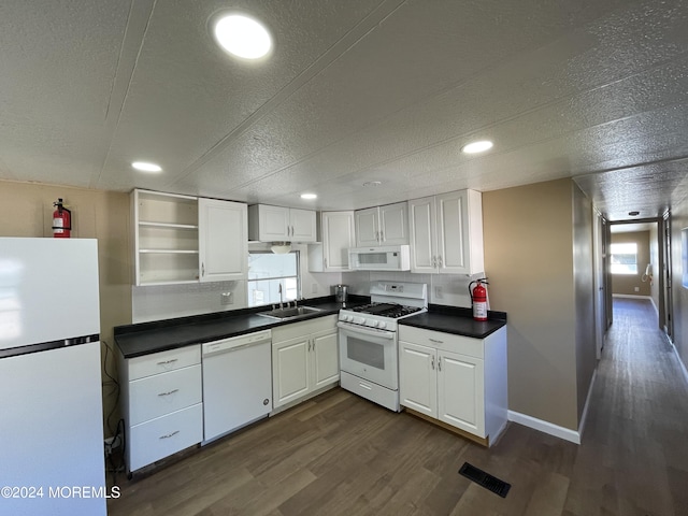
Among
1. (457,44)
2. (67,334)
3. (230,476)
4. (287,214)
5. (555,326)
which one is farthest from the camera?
(287,214)

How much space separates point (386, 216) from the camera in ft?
11.7

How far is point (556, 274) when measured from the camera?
8.41 feet

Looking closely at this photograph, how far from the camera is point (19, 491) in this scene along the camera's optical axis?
61.6 inches

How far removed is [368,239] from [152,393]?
266 centimetres

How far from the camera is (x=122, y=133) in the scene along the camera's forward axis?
1.44 meters

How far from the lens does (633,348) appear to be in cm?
480

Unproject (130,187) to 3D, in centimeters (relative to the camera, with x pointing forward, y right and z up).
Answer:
(249, -180, 59)

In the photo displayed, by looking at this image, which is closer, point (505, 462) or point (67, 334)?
point (67, 334)

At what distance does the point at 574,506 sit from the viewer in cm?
187

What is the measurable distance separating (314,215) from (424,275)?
1576 mm

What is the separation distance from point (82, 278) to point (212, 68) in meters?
1.60

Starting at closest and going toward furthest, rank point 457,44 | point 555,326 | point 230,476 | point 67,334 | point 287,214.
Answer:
point 457,44 → point 67,334 → point 230,476 → point 555,326 → point 287,214

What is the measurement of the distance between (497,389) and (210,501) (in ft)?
7.88

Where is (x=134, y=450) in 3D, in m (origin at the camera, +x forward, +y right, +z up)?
(2.12, -1.51, -1.39)

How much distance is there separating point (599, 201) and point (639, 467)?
2704mm

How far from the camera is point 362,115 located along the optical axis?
130 centimetres

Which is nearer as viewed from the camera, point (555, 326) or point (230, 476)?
point (230, 476)

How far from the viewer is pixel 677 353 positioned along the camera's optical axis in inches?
169

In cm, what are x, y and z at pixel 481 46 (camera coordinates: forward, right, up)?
(88, 41, 63)

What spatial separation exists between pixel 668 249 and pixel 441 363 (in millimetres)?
5082

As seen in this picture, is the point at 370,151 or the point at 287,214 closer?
the point at 370,151

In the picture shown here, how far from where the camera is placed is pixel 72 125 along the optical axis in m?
1.33
